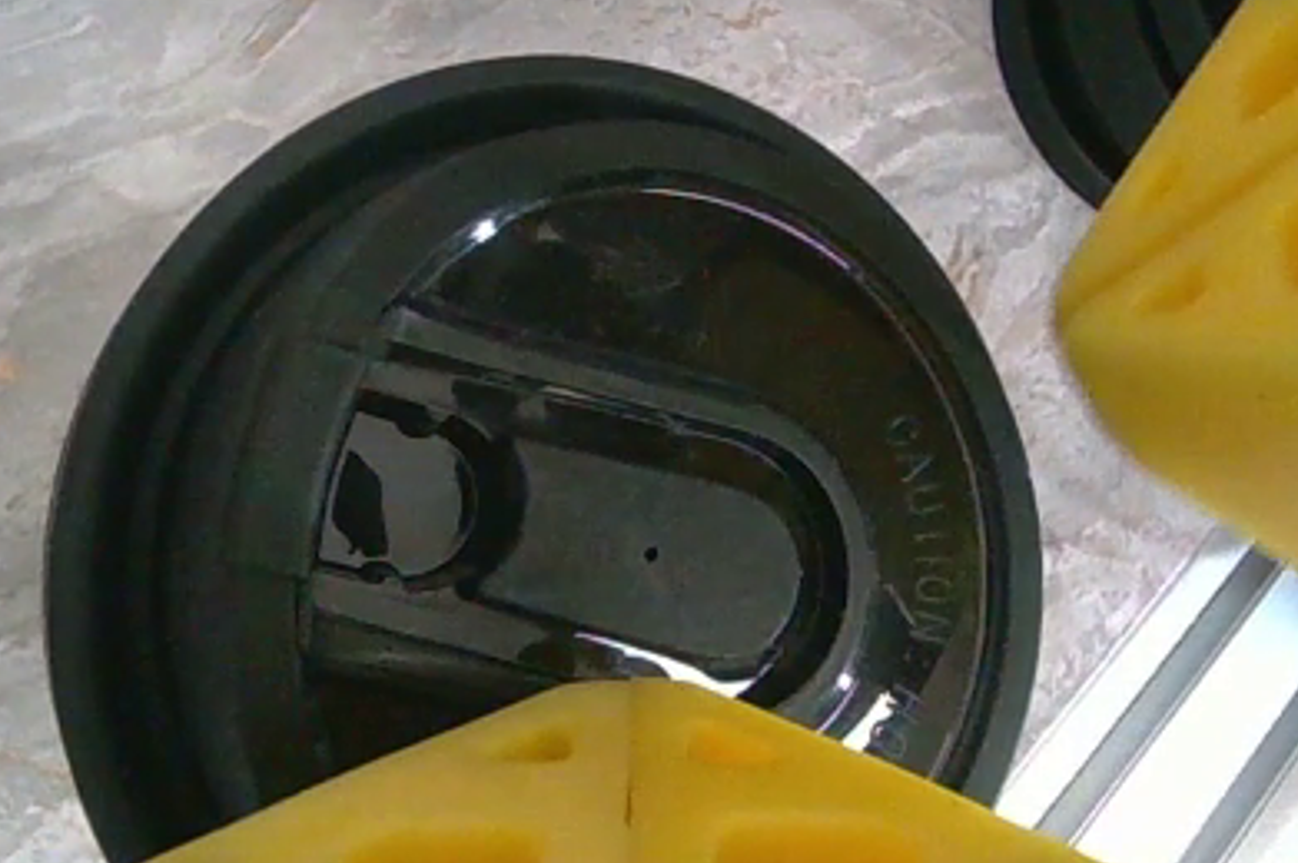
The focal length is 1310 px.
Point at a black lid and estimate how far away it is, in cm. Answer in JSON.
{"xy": [529, 433], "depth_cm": 9.6}
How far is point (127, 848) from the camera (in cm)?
8.8
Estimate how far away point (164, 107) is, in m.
0.214
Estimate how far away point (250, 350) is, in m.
0.095
